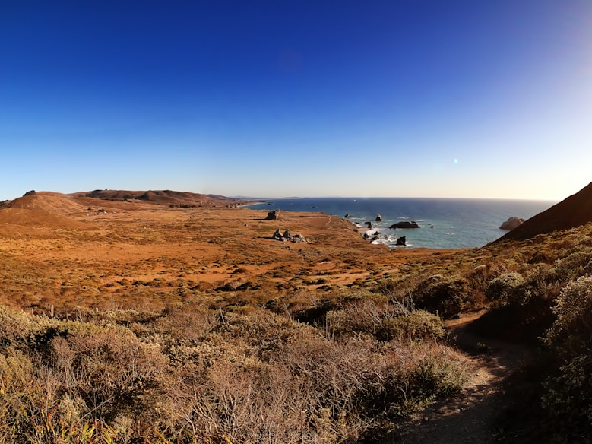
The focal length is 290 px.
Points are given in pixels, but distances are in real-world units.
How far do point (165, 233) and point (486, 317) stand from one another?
196 feet

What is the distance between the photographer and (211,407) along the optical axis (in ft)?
14.1

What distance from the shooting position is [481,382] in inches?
250

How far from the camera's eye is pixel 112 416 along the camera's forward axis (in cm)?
439

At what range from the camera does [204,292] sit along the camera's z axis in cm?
2218

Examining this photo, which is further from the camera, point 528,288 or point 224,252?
point 224,252

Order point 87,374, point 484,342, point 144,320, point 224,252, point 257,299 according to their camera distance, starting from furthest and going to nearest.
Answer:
1. point 224,252
2. point 257,299
3. point 144,320
4. point 484,342
5. point 87,374

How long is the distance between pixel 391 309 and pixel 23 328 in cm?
1098

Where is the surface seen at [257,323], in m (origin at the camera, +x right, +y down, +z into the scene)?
(-1.21, 3.04, 8.67)

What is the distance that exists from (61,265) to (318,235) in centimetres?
5409

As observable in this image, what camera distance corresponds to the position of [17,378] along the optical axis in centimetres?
466

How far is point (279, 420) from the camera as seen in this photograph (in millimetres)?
4093

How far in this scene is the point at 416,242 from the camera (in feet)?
233

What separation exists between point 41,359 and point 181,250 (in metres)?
39.9

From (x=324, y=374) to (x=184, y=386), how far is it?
2.55 meters

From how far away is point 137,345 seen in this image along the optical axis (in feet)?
20.0

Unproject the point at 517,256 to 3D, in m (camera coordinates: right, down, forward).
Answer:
(12.98, 2.08, 18.99)

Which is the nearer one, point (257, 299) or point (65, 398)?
point (65, 398)

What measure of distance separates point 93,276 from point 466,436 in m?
29.0

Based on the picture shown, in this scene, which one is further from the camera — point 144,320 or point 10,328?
point 144,320

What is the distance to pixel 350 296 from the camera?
12916 millimetres

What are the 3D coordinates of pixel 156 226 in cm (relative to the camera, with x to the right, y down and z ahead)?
(-3796, 126, 7589)

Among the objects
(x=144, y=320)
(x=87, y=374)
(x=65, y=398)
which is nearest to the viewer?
(x=65, y=398)
